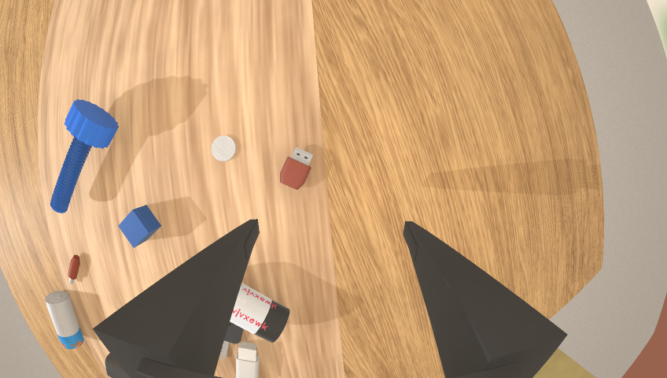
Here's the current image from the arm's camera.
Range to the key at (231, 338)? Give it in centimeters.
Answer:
around 21.3 cm
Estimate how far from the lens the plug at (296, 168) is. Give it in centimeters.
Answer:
around 19.7 cm
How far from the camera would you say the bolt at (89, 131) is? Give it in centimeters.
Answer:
around 14.5 cm
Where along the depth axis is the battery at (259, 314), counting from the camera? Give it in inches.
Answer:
around 7.3 in
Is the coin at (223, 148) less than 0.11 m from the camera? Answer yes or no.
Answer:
no
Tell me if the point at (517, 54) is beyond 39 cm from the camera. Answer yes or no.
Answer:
no
